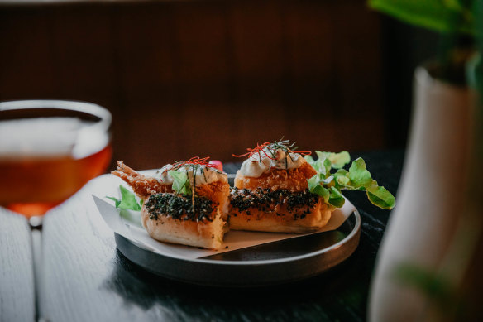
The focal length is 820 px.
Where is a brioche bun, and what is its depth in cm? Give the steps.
Pixel: (192, 225)
Endpoints: (147, 231), (227, 211)
Apparent size = √((227 - 147)² + (231 - 211)²) = 82 px
Real size ≈ 7.0 cm
Depth = focal length × real size / apparent size = 820 × 7.0 / 82 = 70.0 cm
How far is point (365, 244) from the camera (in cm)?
68.3
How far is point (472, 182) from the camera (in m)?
0.470
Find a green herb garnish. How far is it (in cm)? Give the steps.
Pixel: (345, 180)
Endpoints: (305, 159), (394, 199)
Apparent size = √((394 - 305)² + (199 - 159)²) = 98 px
Real size ≈ 9.0 cm
Depth = focal length × real size / apparent size = 820 × 9.0 / 98 = 75.3 cm
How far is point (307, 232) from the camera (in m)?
0.721
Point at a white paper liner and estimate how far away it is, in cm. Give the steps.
Pixel: (229, 244)
Endpoints: (107, 224), (338, 227)
Apparent size = √((338 - 107)² + (227 - 224)²) = 231 px
Real size ≈ 20.1 cm
Depth = focal length × real size / apparent size = 820 × 20.1 / 231 = 71.4 cm
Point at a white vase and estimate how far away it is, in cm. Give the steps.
Pixel: (425, 199)
Endpoints: (395, 319), (450, 85)
Apparent size = √((450 - 395)² + (319 - 85)²) = 240 px
Real size ≈ 14.1 cm
Depth = focal length × real size / apparent size = 820 × 14.1 / 240 = 48.2 cm
